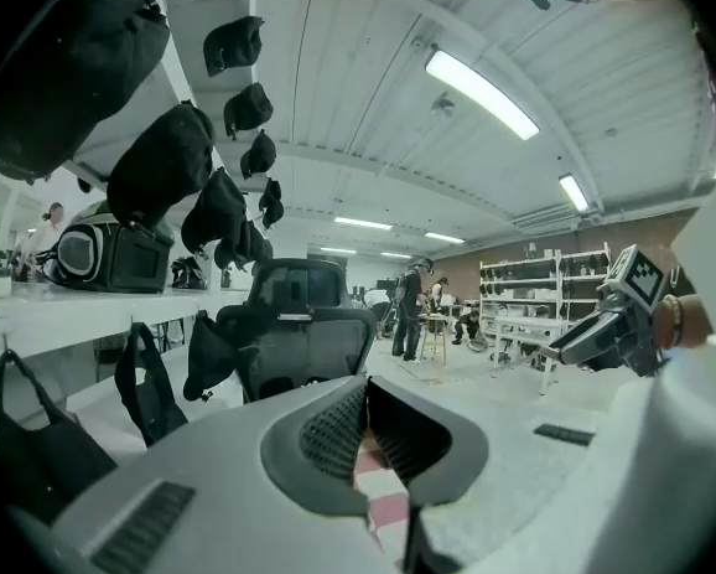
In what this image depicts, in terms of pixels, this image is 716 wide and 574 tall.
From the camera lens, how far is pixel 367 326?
60.3 centimetres

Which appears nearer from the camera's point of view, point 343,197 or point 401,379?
point 401,379

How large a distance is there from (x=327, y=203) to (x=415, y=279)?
2.339 m

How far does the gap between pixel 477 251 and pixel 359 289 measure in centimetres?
326.8

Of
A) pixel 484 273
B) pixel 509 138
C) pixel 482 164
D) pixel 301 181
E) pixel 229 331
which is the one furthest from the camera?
pixel 484 273

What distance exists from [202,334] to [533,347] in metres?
4.019

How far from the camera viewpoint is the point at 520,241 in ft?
11.092

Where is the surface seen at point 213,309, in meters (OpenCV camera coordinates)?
(-0.450, 0.070, 0.502)

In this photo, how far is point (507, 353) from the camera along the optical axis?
2.475 metres

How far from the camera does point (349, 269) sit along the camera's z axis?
15.039ft

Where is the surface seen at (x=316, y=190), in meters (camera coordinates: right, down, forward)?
(-0.750, -1.730, 3.095)

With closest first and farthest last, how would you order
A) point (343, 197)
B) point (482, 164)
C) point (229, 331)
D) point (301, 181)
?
point (229, 331) → point (482, 164) → point (301, 181) → point (343, 197)

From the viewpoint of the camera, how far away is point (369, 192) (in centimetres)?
310.7

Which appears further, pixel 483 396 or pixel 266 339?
pixel 483 396

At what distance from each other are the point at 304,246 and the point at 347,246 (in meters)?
1.060

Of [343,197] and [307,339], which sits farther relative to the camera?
[343,197]

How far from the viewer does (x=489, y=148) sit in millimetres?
1669

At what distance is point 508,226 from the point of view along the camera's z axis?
3.428 metres

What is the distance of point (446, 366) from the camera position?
247.1 cm

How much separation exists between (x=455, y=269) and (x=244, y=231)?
17.039 feet

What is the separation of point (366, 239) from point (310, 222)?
4.651 ft

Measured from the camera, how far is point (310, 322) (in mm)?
523

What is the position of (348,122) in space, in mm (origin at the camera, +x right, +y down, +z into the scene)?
(-113, -1787, 1634)
